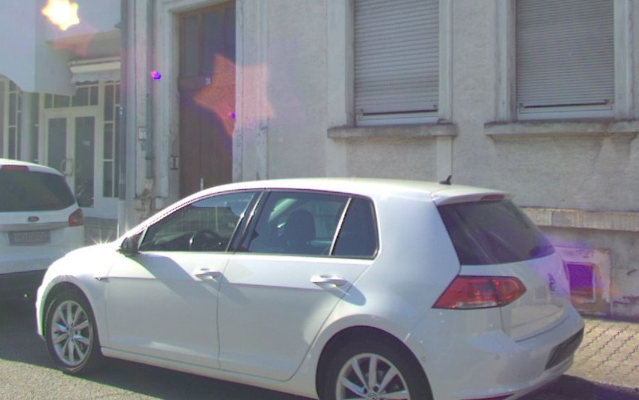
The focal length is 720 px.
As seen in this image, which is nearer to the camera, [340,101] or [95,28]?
[340,101]

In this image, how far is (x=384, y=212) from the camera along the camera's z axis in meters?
3.99

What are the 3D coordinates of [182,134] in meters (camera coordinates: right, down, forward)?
(-1.99, -0.93, 10.27)

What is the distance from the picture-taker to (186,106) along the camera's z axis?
10185mm

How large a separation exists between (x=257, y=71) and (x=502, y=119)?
3363 mm

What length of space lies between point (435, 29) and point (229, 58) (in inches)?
122

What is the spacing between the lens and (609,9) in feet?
21.9

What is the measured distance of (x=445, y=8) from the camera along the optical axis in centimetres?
752

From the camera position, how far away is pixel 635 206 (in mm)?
6418

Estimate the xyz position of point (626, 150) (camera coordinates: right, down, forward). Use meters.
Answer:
(2.78, -0.44, 6.52)

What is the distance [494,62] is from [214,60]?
16.1 feet

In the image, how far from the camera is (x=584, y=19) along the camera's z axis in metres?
6.83

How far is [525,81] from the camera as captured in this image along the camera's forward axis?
7221 millimetres

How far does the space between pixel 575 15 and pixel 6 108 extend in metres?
12.2

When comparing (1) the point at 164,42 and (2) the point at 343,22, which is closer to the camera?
(2) the point at 343,22

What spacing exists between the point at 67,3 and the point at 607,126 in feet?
28.0

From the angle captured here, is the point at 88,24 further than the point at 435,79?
Yes

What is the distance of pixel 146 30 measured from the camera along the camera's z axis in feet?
33.9

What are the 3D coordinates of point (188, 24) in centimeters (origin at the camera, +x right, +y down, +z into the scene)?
(-194, -253, 1047)

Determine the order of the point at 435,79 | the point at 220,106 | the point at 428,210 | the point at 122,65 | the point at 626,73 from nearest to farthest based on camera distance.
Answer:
1. the point at 428,210
2. the point at 626,73
3. the point at 435,79
4. the point at 220,106
5. the point at 122,65

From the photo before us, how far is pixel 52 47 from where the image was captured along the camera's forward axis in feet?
38.9

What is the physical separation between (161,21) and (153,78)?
0.79m

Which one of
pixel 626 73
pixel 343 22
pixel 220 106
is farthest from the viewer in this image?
pixel 220 106
